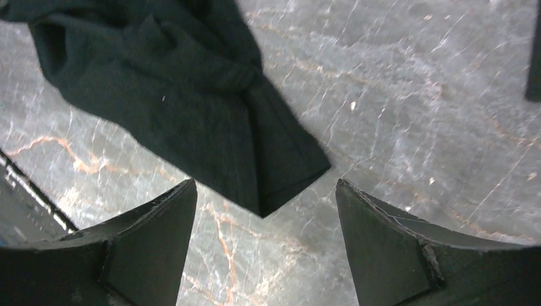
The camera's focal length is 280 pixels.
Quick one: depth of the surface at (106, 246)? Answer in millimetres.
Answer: The camera sees the surface at (106, 246) at a depth of 66 millimetres.
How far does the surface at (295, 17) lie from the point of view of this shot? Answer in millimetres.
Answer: Along the camera's viewing axis, the surface at (295, 17) is 199 millimetres out.
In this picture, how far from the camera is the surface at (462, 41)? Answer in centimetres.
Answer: The depth of the surface at (462, 41) is 17.8 centimetres.
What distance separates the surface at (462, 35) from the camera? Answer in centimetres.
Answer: From where the picture was taken, the surface at (462, 35) is about 17.8 centimetres away.
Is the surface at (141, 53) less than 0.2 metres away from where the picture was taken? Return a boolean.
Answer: true
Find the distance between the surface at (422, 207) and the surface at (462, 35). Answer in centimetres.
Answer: The distance of the surface at (422, 207) from the surface at (462, 35) is about 11.6 centimetres.
